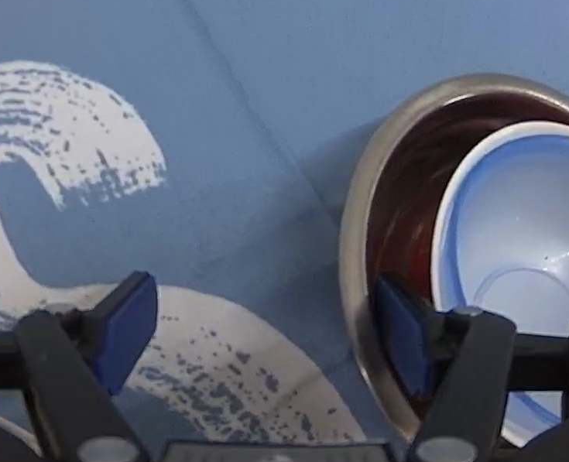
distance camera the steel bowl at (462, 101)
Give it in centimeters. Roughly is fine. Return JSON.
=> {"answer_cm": 17}
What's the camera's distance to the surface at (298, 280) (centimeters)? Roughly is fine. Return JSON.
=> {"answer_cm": 19}
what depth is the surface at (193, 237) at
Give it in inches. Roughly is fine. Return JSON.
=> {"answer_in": 7}
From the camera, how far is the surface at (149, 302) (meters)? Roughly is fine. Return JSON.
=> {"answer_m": 0.14}
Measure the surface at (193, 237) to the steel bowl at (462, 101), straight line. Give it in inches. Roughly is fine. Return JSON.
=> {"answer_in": 4}
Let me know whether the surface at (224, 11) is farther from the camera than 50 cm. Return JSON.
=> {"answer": false}
